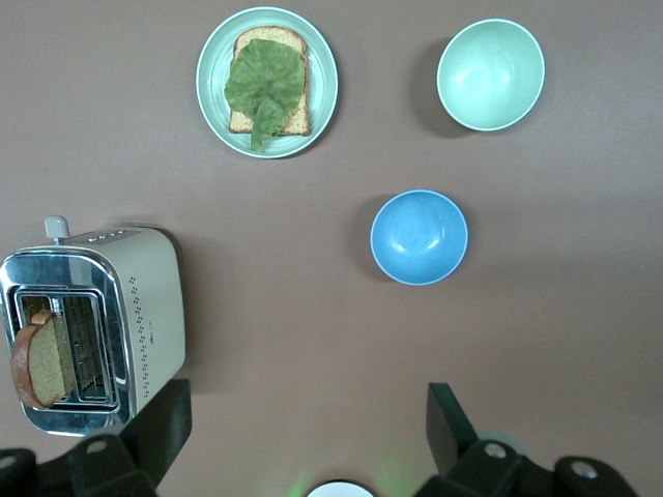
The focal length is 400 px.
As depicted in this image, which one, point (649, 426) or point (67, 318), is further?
point (649, 426)

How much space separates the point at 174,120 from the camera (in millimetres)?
597

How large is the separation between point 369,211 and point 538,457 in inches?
20.14

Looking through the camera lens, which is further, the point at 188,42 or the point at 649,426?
the point at 649,426

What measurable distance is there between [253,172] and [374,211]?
7.60 inches

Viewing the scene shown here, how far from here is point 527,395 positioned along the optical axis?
0.66 meters

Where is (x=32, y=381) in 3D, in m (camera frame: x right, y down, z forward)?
(-0.348, 0.148, 0.459)

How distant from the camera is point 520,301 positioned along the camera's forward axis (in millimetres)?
624

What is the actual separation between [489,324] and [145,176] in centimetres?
58.6

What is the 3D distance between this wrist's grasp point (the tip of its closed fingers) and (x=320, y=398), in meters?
0.55

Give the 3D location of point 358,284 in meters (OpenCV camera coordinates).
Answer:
(0.038, 0.049, 0.635)

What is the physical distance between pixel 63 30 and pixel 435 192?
590 mm

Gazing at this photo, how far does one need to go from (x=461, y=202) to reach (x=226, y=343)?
0.44 metres

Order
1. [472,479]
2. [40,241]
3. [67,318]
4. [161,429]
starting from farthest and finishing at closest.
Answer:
[40,241]
[67,318]
[161,429]
[472,479]

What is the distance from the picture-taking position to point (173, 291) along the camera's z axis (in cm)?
60.3

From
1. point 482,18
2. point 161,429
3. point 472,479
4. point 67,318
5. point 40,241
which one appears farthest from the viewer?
point 40,241

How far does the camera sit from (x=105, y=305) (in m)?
0.48

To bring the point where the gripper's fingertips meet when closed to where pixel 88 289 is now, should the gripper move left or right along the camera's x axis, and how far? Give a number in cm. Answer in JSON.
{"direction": "left", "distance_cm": 28.2}

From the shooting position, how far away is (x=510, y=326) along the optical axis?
24.95 inches

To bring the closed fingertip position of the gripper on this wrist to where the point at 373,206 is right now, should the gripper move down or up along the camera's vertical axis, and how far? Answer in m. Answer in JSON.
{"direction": "up", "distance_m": 0.133}

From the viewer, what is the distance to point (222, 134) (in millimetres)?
578

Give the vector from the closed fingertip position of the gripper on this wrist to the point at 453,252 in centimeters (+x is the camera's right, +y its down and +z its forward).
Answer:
(17.9, -6.3, 40.9)

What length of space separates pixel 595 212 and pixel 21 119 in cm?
87.6

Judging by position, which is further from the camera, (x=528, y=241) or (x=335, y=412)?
(x=335, y=412)

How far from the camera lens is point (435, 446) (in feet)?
0.45

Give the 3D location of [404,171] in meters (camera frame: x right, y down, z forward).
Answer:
(0.103, -0.121, 0.596)

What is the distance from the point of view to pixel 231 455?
71.6cm
